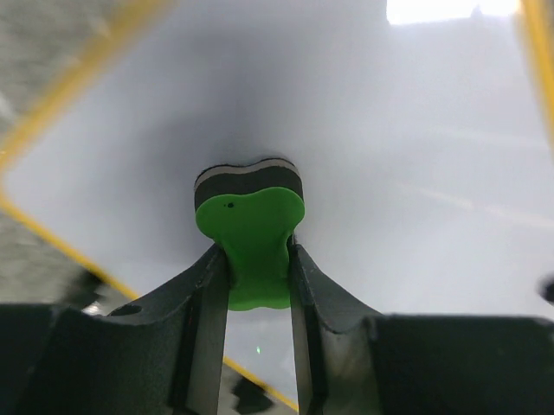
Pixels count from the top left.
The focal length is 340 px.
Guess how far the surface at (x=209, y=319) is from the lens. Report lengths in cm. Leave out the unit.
9.8
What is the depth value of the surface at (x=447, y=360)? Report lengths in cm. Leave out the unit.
3.1
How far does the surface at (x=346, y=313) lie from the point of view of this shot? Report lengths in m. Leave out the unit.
0.074
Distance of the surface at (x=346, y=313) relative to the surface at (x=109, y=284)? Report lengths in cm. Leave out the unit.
17.7
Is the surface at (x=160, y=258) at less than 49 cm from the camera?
Yes
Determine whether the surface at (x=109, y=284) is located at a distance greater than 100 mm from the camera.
Yes
